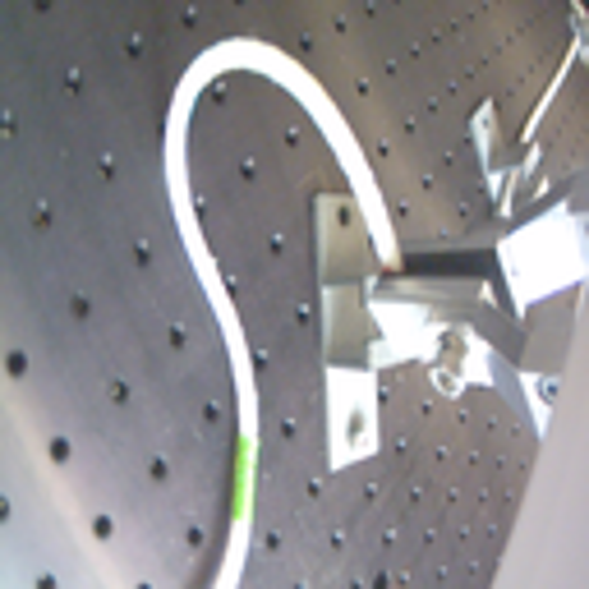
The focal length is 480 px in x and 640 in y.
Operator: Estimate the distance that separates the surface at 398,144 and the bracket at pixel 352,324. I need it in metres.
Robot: 0.084 meters
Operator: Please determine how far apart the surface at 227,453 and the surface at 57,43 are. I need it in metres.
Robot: 0.123 meters
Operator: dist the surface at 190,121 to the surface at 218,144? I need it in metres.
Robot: 0.012 meters
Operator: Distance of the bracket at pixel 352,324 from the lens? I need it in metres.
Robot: 0.191 meters
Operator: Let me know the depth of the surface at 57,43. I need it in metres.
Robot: 0.139 meters
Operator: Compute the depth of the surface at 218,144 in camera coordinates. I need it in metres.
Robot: 0.175 meters
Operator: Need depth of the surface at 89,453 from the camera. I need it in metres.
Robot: 0.143 meters
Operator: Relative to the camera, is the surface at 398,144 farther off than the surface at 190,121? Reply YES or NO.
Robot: YES
